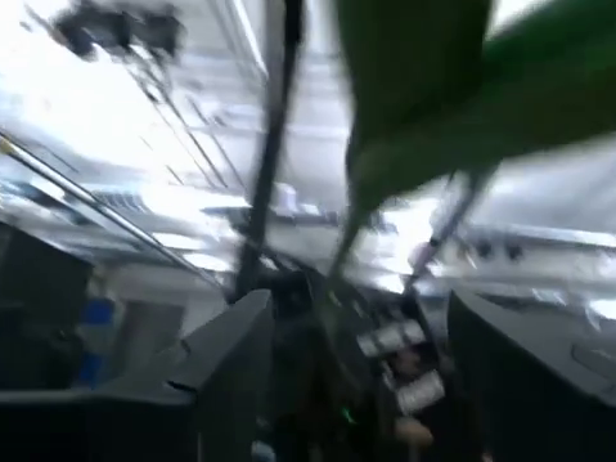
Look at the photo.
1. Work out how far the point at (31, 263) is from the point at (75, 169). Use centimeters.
They're about 147.2cm apart.
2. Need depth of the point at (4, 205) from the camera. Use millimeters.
Estimated at 4002mm.
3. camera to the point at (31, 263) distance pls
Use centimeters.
256.5cm or so.
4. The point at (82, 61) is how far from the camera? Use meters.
I'd estimate 2.605m.
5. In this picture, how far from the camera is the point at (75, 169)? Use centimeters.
Around 376.9cm.
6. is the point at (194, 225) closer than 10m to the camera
yes
